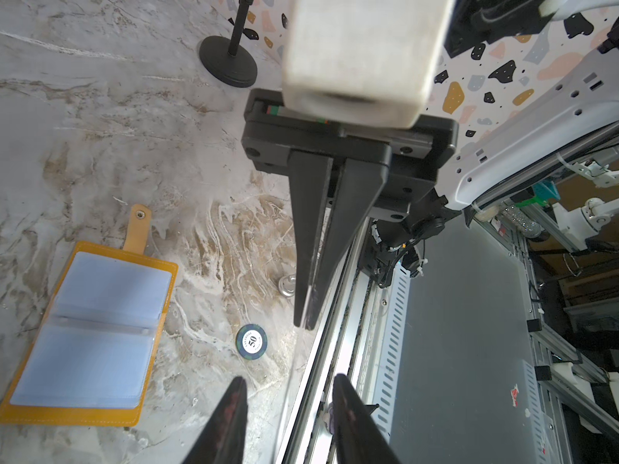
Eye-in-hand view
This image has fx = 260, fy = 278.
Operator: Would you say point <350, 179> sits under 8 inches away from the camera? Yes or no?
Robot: yes
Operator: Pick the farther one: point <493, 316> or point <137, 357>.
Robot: point <493, 316>
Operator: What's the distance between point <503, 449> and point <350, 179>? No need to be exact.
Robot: approx. 23 inches
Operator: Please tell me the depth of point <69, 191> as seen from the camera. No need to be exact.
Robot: approx. 11 inches
